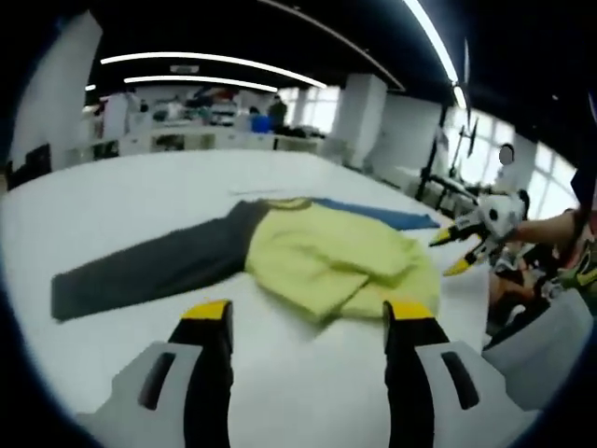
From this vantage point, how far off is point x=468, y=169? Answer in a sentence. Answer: In this image, the depth of point x=468, y=169 is roughly 3.09 m.
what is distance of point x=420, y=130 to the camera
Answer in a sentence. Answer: As far as I can tell, point x=420, y=130 is 3.79 m from the camera.
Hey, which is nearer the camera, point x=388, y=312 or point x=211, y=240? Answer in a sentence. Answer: In the depth comparison of point x=388, y=312 and point x=211, y=240, the closer one is point x=388, y=312.
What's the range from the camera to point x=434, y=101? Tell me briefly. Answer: Along the camera's viewing axis, point x=434, y=101 is 3.36 m out.
